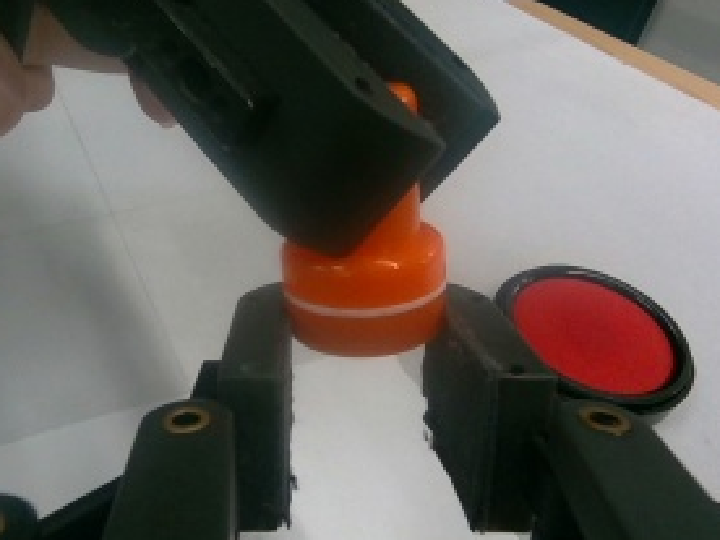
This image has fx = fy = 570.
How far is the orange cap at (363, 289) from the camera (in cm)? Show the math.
Real span ≈ 2.4 cm
Edge pixels: (292, 321), (442, 254)
Span in the image = √((442 − 292)² + (321 − 254)²) = 164 px
Distance = focal length × real span / span in the image = 570 × 2.4 / 164 = 8.3 cm
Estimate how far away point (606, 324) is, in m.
0.202
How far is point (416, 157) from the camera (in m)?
0.077
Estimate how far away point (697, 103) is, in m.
0.375
